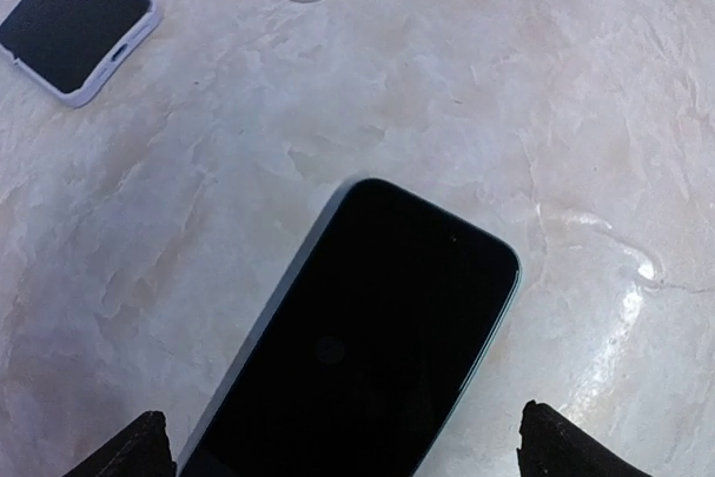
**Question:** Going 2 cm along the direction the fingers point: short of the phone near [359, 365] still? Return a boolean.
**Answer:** True

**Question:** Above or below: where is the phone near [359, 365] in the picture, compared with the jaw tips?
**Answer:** Above

